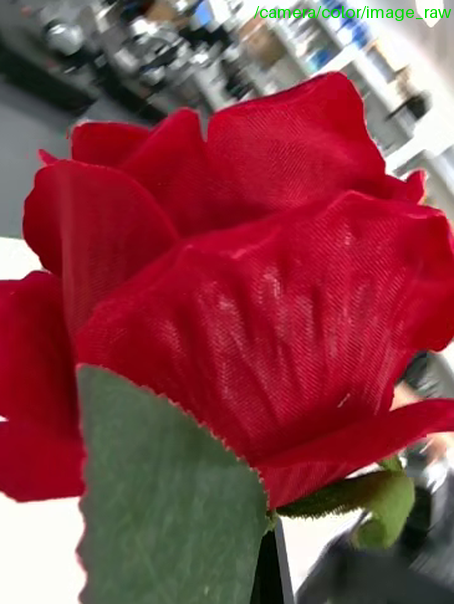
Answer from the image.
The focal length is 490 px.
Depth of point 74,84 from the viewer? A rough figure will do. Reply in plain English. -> Roughly 271 cm.
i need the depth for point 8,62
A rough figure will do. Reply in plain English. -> Its depth is about 240 cm.
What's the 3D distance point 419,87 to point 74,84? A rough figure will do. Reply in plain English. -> Just about 445 cm.
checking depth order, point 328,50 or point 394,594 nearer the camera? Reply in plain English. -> Going with point 394,594.
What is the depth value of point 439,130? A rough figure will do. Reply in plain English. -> Roughly 556 cm from the viewpoint.
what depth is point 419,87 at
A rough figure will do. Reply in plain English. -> Roughly 559 cm from the viewpoint.
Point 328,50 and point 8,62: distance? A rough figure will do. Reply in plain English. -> My estimate is 469 cm.
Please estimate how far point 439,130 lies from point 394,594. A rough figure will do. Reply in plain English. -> It comes to 613 cm.
